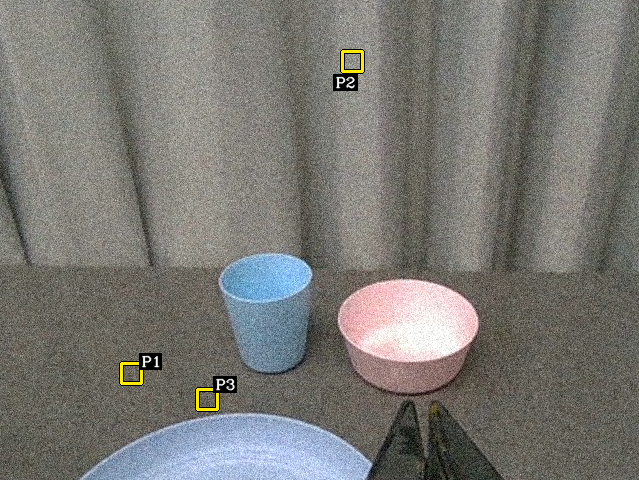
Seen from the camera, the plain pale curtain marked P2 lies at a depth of 60 centimetres.
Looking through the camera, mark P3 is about 52 centimetres away.
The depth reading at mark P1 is 55 centimetres.
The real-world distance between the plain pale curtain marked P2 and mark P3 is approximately 33 centimetres.
